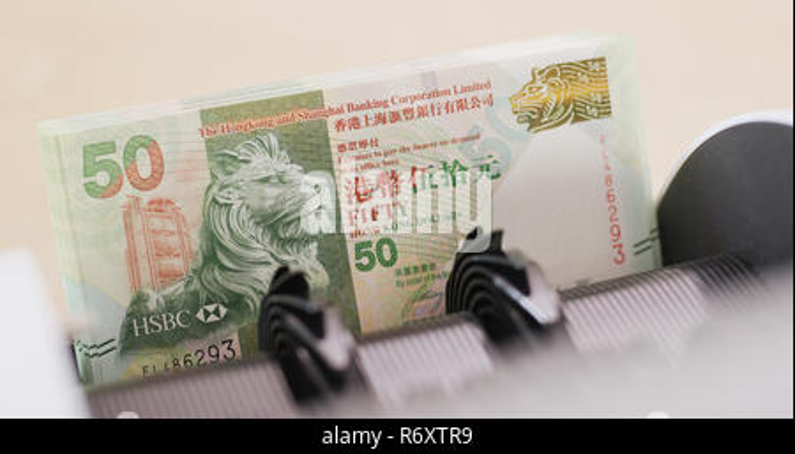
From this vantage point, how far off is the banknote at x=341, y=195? around 36.9 centimeters
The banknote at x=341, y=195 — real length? around 14.6 centimeters
